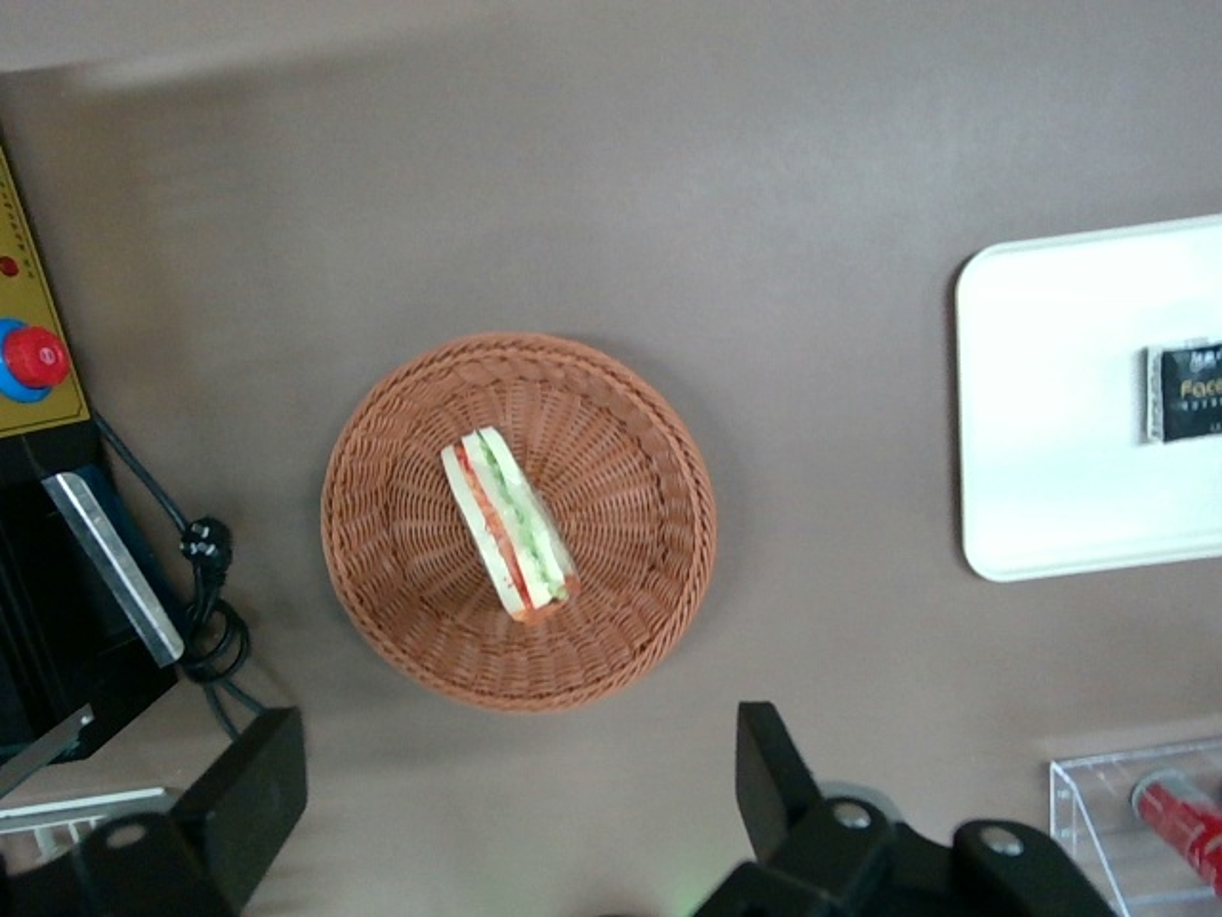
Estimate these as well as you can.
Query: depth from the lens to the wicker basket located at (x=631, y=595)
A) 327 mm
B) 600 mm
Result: B
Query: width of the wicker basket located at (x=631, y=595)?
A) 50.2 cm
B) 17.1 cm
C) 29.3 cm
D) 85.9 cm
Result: C
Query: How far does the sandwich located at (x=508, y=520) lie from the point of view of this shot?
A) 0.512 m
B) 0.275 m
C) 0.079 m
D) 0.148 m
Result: A
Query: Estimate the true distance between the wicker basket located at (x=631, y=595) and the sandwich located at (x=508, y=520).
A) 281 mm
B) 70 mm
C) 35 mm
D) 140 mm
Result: D
